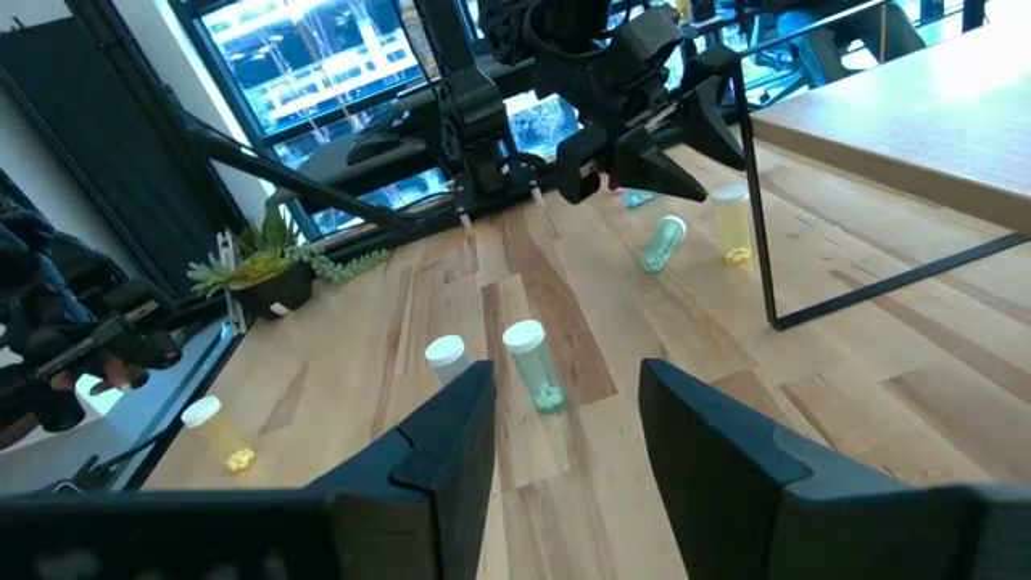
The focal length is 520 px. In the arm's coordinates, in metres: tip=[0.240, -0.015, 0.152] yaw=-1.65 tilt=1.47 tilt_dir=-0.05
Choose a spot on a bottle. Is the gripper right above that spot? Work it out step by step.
Bottle: pixel (670, 232)
Going straight down, the gripper lands: below the picture
Error right in the picture ~ 0.085 m
Error up in the picture ~ 0.367 m
Picture right, in the arm's axes = (cos(yaw), sin(yaw)) = (cos(-1.65), sin(-1.65)) = (-0.079, -0.997)
Picture up, in the arm's axes = (-sin(yaw), cos(yaw)) = (0.997, -0.079)
Move = error right * picture right + error up * picture up = 0.085 * (-0.079, -0.997) + 0.367 * (0.997, -0.079) = (0.359, -0.114) m
Goal = tip + move = (0.240, -0.015) + (0.359, -0.114) = (0.599, -0.129) m
Distance to move = sqrt(0.359**2 + (-0.114)**2) = 0.377 m
Lined up (within 0.02 m)? 0.377 >= 0.02, so no
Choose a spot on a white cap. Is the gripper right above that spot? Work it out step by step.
White cap: pixel (524, 335)
Going straight down, the gripper lands: below the picture
Error right in the picture ~ -0.046 m
Error up in the picture ~ 0.195 m
Picture right, in the arm's axes = (cos(yaw), sin(yaw)) = (cos(-1.65), sin(-1.65)) = (-0.079, -0.997)
Picture up, in the arm's axes = (-sin(yaw), cos(yaw)) = (0.997, -0.079)
Move = error right * picture right + error up * picture up = -0.046 * (-0.079, -0.997) + 0.195 * (0.997, -0.079) = (0.198, 0.030) m
Goal = tip + move = (0.240, -0.015) + (0.198, 0.030) = (0.438, 0.015) m
Distance to move = sqrt(0.198**2 + 0.030**2) = 0.200 m
Lined up (within 0.02 m)? 0.200 >= 0.02, so no
